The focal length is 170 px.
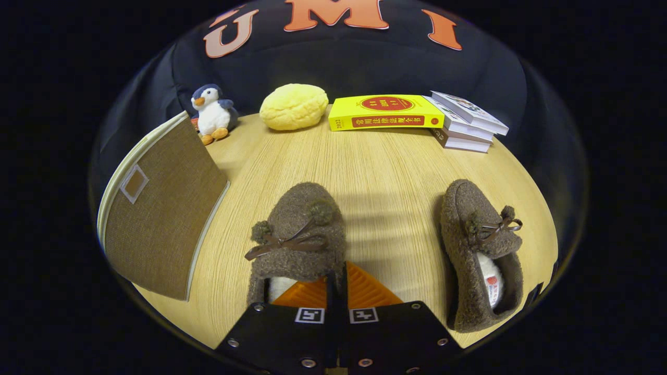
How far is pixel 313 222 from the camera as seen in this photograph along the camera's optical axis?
0.459 feet

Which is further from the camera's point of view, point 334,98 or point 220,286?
point 334,98

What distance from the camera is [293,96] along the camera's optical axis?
0.310 meters

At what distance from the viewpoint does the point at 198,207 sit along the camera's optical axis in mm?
193

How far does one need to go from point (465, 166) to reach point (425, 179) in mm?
126

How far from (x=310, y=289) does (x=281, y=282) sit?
26 mm

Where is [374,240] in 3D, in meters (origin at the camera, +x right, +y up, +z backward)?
(0.043, -0.063, -0.192)

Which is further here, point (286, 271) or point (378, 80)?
point (378, 80)

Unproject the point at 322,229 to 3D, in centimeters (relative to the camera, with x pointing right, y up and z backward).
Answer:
(-1.4, -3.4, -13.8)

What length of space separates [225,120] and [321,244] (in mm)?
515

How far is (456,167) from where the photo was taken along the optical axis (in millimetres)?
279

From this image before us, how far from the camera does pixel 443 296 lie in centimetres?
12.6

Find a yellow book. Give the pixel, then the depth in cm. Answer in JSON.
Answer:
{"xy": [386, 113], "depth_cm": 32.4}

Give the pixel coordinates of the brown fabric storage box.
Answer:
[161, 208]

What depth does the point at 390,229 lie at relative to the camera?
0.201 metres

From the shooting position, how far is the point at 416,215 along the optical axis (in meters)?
0.212

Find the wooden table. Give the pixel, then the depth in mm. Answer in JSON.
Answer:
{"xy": [386, 166], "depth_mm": 286}

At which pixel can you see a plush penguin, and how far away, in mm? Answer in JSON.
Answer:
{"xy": [213, 113], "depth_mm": 346}

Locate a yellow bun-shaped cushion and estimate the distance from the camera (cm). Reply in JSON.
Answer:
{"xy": [295, 107], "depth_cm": 32.1}

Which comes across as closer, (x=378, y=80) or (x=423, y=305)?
(x=423, y=305)

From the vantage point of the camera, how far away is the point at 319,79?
48.5cm

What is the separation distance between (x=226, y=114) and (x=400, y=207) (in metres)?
0.539
